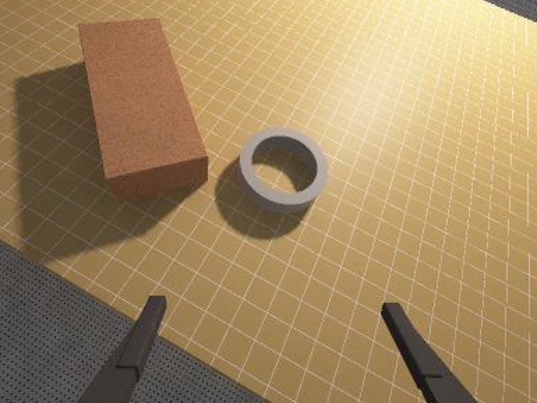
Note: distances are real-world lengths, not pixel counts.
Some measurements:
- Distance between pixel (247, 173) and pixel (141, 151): 10.9 centimeters
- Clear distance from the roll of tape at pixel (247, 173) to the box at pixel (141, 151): 3.6 centimeters
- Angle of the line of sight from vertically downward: 27°
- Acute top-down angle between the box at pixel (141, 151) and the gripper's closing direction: 68°
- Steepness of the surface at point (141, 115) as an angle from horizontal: 0°
